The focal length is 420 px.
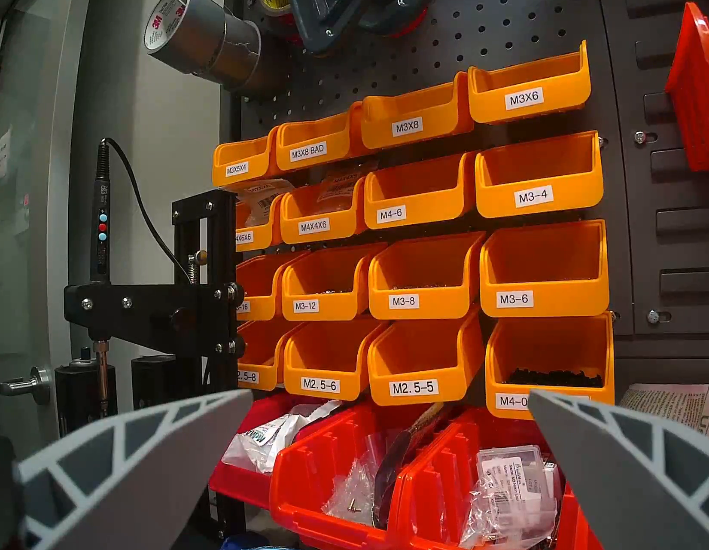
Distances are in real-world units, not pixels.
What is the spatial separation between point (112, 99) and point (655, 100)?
1.106m

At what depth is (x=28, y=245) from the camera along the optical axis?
895 millimetres

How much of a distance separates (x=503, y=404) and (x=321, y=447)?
145mm

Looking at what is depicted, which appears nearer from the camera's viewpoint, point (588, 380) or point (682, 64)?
point (682, 64)

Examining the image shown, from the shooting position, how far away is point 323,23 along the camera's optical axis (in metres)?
0.319

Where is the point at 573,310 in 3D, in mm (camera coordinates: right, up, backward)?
(152, -25, -275)

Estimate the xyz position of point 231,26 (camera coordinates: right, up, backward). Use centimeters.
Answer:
(-14.3, 28.3, -45.9)

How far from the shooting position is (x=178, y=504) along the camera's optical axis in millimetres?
81

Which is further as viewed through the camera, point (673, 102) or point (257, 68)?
point (257, 68)

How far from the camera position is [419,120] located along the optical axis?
0.343 metres

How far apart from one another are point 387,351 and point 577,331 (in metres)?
0.165

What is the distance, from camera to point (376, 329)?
0.394 meters

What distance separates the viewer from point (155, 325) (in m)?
0.361

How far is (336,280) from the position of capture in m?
0.452

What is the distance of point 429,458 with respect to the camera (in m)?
0.263

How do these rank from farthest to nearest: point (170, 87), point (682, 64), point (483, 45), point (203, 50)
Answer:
1. point (170, 87)
2. point (203, 50)
3. point (483, 45)
4. point (682, 64)

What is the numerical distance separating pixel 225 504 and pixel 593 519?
0.427m

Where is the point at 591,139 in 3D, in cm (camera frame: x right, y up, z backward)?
(18.7, 10.8, -30.7)

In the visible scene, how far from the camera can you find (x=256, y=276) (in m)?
0.483

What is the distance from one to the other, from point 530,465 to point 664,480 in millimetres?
256

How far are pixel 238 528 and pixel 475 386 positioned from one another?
0.940 ft

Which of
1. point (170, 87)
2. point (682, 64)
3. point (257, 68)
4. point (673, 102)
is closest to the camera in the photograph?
point (682, 64)

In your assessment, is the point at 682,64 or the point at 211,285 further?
the point at 211,285
